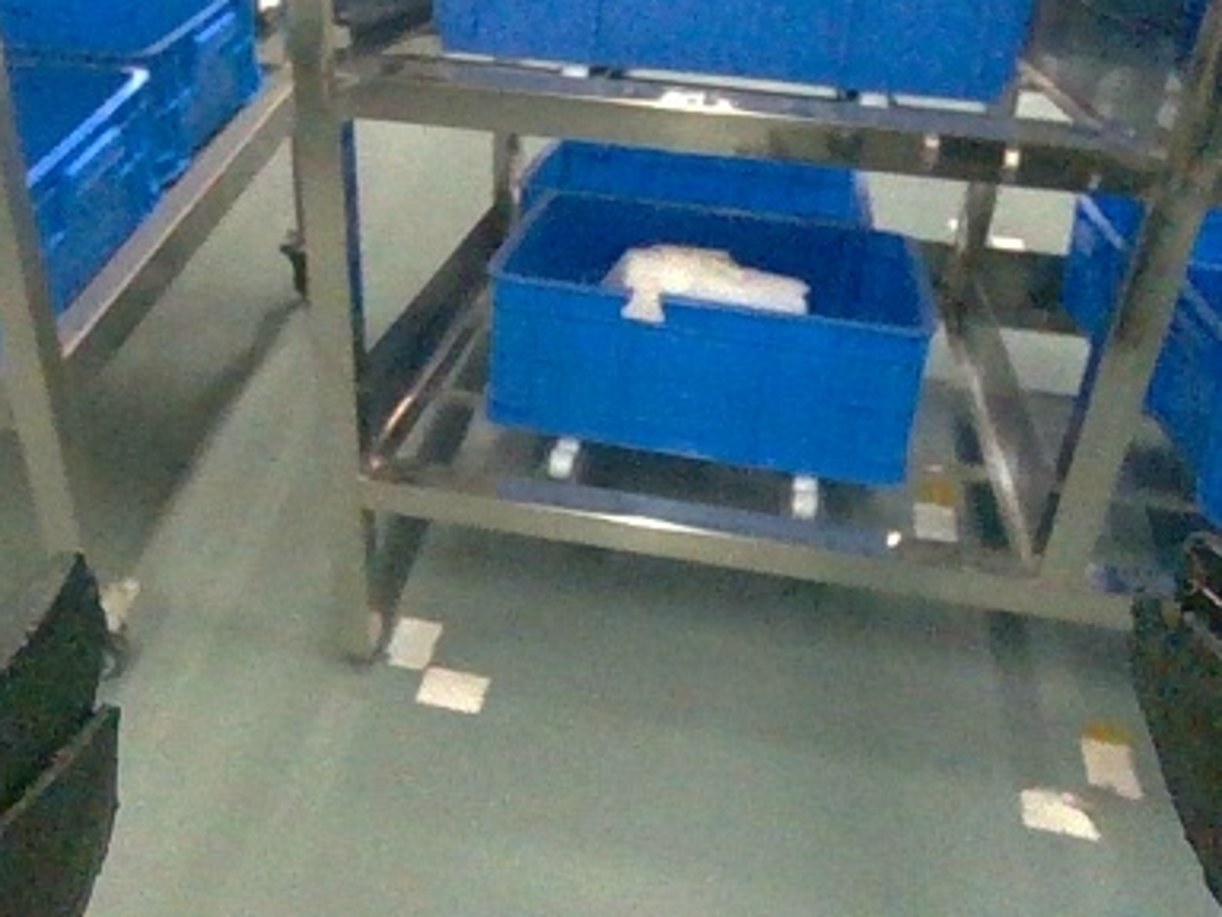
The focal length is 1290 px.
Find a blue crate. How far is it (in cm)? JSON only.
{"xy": [809, 393], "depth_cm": 120.7}
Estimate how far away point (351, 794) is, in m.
1.246
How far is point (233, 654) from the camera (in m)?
1.394
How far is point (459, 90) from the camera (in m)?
1.006
